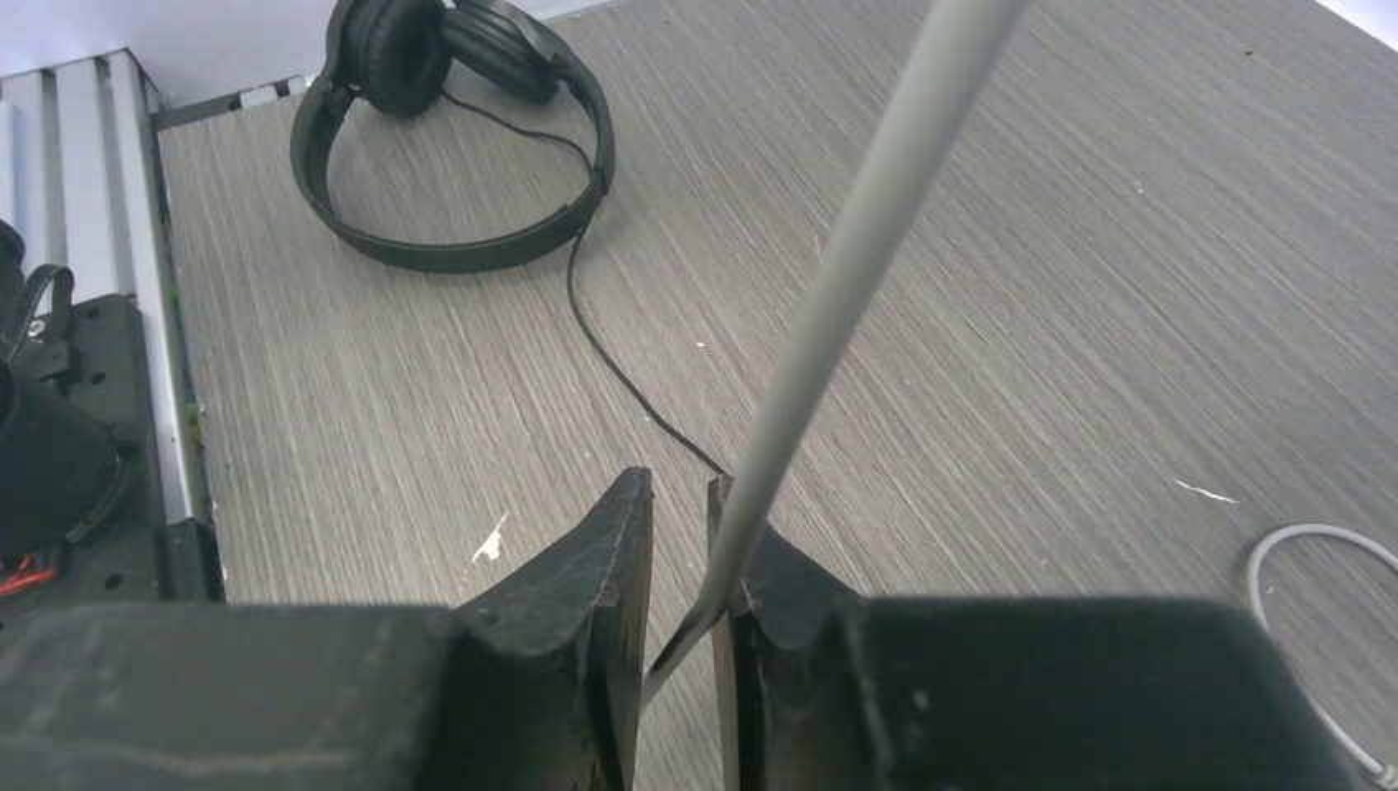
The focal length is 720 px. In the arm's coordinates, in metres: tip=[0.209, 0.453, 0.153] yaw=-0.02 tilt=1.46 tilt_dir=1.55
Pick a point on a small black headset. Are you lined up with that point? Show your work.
Small black headset: pixel (394, 40)
Spot straight below the gripper: (678, 655)
Gap right in the image ≈ -0.149 m
Gap up in the image ≈ 0.289 m
Image right, in the arm's axes = (cos(yaw), sin(yaw)) = (cos(-0.02), sin(-0.02)) = (1.000, -0.020)
Image up, in the arm's axes = (-sin(yaw), cos(yaw)) = (0.020, 1.000)
Move = gap right × image right + gap up × image up = -0.149 × (1.000, -0.020) + 0.289 × (0.020, 1.000) = (-0.143, 0.292) m
Target = tip + move = (0.209, 0.453) + (-0.143, 0.292) = (0.066, 0.745) m
Length of the move = √((-0.143)² + 0.292²) = 0.325 m
Lined up (within 0.02 m)? 0.325 ≥ 0.02, so no
